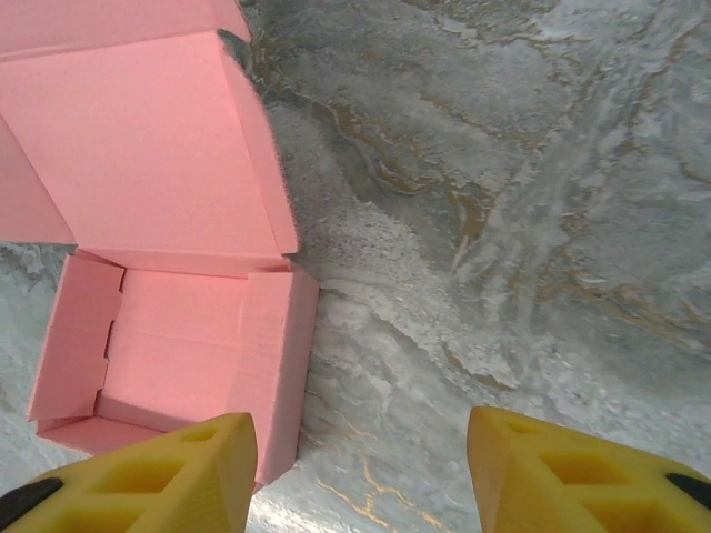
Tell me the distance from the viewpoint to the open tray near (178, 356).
26.9 centimetres.
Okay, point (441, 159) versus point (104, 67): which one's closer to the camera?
Point (104, 67).
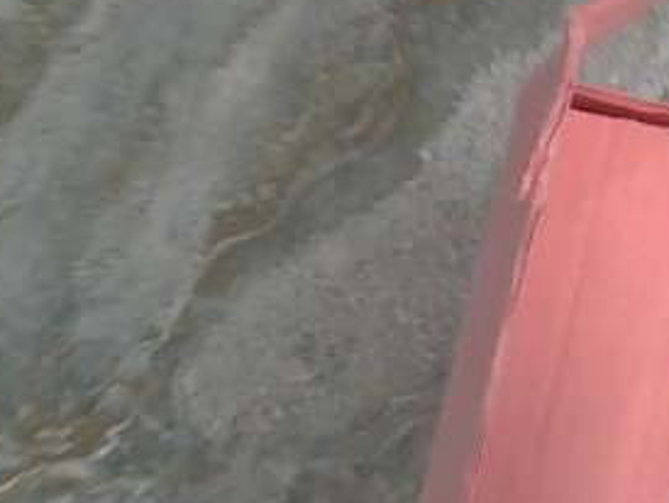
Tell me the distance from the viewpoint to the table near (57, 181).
31.3 centimetres.
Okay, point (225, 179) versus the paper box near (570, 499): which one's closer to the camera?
The paper box near (570, 499).
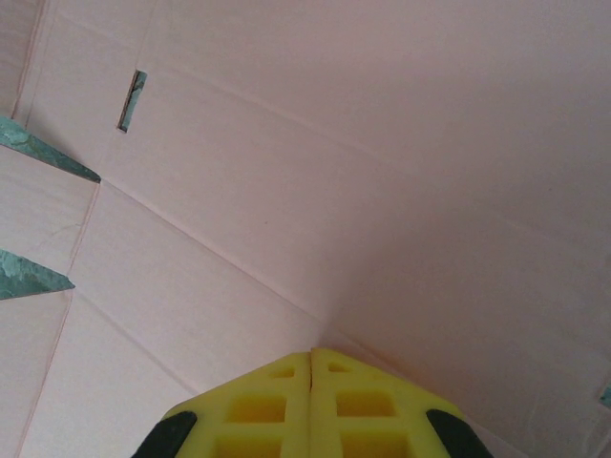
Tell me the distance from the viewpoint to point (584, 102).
7.3 centimetres.
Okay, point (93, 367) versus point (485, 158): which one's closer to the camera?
Point (485, 158).
